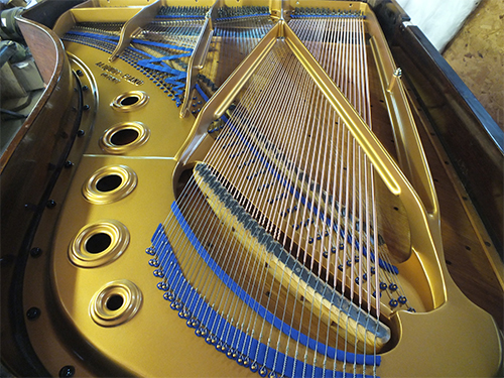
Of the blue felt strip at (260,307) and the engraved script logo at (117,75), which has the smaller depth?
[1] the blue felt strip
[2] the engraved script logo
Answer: 1
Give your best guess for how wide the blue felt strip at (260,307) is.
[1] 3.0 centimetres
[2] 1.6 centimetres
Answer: 2
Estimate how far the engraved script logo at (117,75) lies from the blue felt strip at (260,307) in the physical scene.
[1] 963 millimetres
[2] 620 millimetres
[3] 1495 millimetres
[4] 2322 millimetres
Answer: 1
